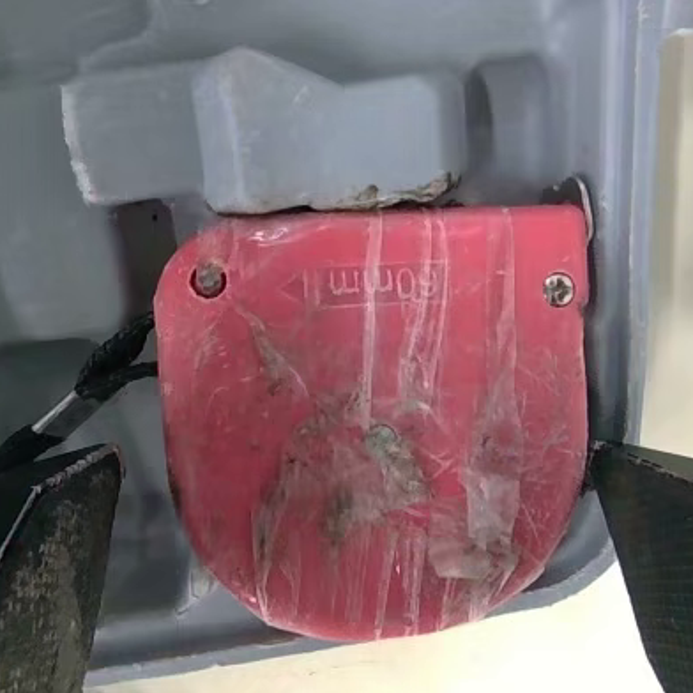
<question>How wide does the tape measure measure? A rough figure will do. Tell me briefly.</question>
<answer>Something like 57 millimetres.</answer>
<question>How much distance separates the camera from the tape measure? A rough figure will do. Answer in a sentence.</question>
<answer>The tape measure sits about 87 millimetres away.</answer>
